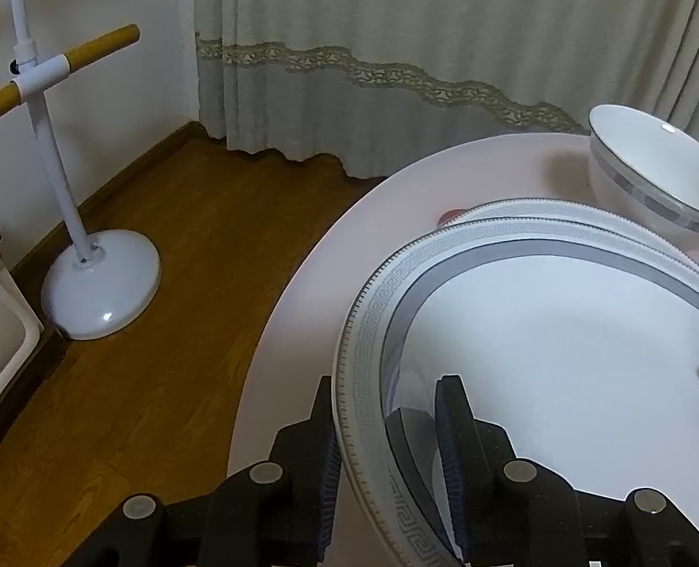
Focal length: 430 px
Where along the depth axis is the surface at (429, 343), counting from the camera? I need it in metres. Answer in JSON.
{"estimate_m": 0.139}
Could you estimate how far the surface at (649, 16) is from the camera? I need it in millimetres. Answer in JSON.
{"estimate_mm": 691}
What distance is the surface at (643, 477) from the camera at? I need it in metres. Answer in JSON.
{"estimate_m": 0.123}
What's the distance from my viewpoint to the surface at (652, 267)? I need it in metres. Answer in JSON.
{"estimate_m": 0.168}
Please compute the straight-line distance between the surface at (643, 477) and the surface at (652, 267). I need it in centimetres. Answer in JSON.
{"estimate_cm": 9.9}
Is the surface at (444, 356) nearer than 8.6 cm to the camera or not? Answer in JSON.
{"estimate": false}
